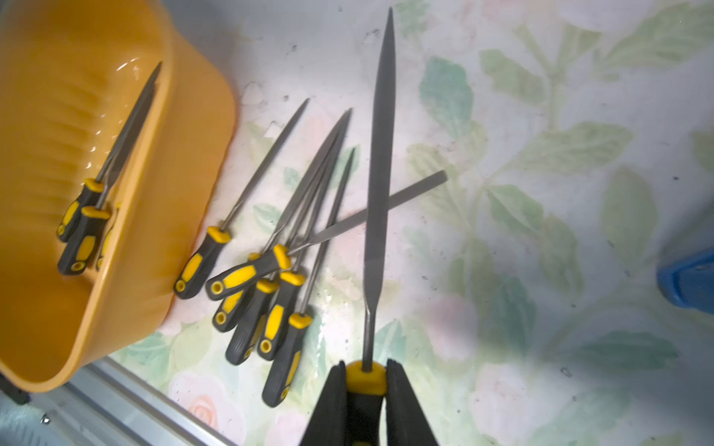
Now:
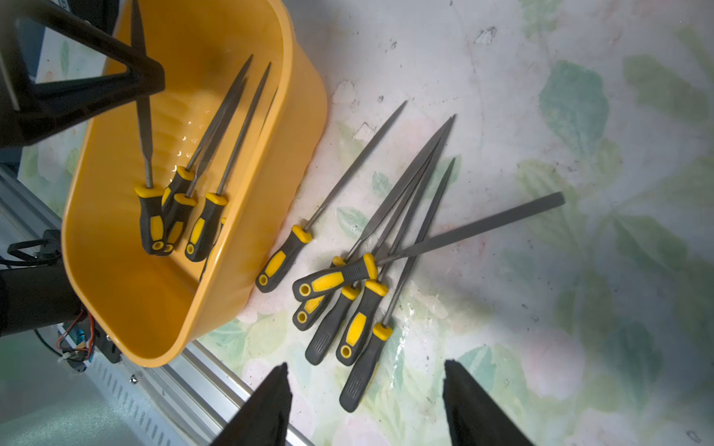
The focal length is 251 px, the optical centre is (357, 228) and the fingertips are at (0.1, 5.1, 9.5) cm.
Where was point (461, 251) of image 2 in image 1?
[367, 234]
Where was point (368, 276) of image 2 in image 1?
[280, 266]
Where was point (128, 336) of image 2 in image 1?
[20, 363]
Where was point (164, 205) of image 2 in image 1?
[72, 220]
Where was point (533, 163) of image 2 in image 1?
[419, 147]
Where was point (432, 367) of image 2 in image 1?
[351, 349]
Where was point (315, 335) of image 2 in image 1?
[234, 334]
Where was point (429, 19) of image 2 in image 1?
[323, 24]
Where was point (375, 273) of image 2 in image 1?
[287, 263]
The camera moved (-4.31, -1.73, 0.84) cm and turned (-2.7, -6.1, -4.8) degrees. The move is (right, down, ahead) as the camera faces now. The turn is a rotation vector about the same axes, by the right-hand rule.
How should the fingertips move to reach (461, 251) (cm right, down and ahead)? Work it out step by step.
Same point in image 1: (367, 234)
Lens distortion: small
Corrected for the turn = (367, 234) rotated by (2.7, 6.1, 4.8) degrees = (394, 224)
Shift in x = 394 - 461 = -67 px
Pixels from centre = 394 - 357 = 37 px
Depth = (focal length * move right - pixels from centre * move ahead) / shift = (251 * (-4.31) - 37 * 0.84) / (-67) = (-1081.81 - 31.08) / (-67) = -1112.89 / (-67) = 16.6 cm
Right of the camera = (x - centre x) * depth / focal length = (461 - 357) * 16.6 / 251 = 6.9 cm
Down from the camera = (y - centre y) * depth / focal length = (251 - 228) * 16.6 / 251 = 1.5 cm
Offset = (right, down, depth) - fingertips = (6.9, 1.5, 16.6) - (0.1, 5.1, 9.5) = (6.8, -3.6, 7.1) cm
Between the fingers? no
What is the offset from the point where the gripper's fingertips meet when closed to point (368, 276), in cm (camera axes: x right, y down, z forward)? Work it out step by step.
Same point in image 1: (280, 266)
Lens distortion: small
Corrected for the turn = (280, 266) rotated by (2.7, 6.1, 4.8) degrees = (306, 248)
Shift in x = 306 - 368 = -62 px
Pixels from centre = 306 - 357 = -51 px
Depth = (focal length * move right - pixels from centre * move ahead) / shift = (251 * (-4.31) - (-51) * 0.84) / (-62) = (-1081.81 - (-42.84)) / (-62) = -1038.97 / (-62) = 16.8 cm
Right of the camera ~ 0.7 cm
Down from the camera ~ 3.0 cm
Offset = (right, down, depth) - fingertips = (0.7, 3.0, 16.8) - (0.1, 5.1, 9.5) = (0.6, -2.1, 7.3) cm
Between the fingers? no
